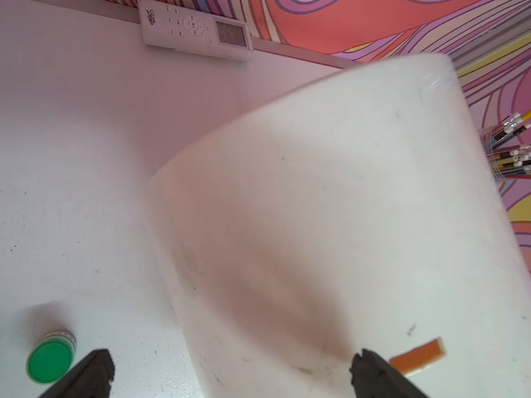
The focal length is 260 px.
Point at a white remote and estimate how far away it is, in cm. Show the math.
Position in the image: (186, 30)
Opposite edges: (140, 19), (251, 46)
Span in the image = √((251 − 140)² + (46 − 19)²) = 114 px
Real span ≈ 15.1 cm
Distance from the camera = focal length × real span / span in the image = 260 × 15.1 / 114 = 34.4 cm
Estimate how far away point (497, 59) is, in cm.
52.7
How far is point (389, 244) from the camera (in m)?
0.105
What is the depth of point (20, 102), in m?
0.256
